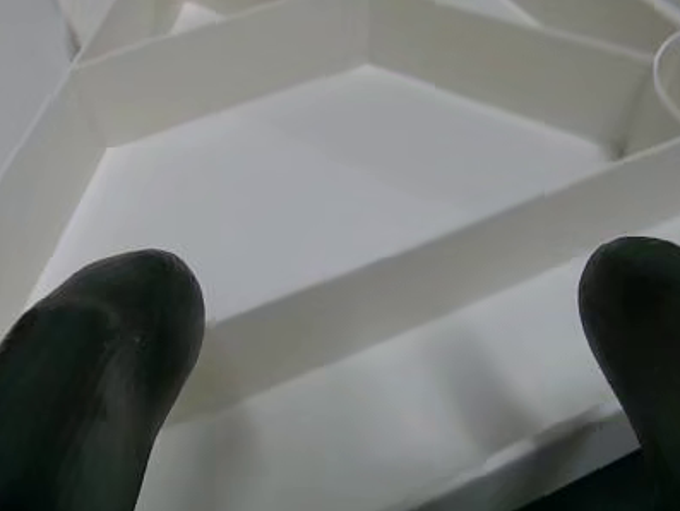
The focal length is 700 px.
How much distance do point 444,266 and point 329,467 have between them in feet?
0.16

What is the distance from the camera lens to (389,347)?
0.15 metres

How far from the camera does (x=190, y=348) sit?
95mm

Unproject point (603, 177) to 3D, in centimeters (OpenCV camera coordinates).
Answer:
(6.1, -1.8, 16.1)

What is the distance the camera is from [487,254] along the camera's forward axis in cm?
15.6

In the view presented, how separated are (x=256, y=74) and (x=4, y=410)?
0.551ft

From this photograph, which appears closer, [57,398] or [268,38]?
[57,398]

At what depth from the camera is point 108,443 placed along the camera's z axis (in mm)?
69

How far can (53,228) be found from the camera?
0.574 ft

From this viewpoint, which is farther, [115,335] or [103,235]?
[103,235]

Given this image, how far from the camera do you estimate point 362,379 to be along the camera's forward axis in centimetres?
15.0

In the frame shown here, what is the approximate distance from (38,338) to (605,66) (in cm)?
16.7

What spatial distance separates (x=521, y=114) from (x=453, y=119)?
0.064ft

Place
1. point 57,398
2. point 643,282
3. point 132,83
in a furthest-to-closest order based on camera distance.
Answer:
point 132,83 → point 643,282 → point 57,398

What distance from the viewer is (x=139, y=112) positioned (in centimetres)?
19.9

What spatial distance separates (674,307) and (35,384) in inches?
2.65

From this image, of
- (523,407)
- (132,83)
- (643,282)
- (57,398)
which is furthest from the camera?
(132,83)

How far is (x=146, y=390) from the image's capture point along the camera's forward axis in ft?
0.25

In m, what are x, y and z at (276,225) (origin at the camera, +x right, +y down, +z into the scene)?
(-0.017, -0.008, 0.183)

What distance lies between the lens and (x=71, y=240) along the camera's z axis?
0.575 ft

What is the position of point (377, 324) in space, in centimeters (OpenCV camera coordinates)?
(0.8, 1.5, 15.4)

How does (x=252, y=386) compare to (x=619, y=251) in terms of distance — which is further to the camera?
(x=252, y=386)
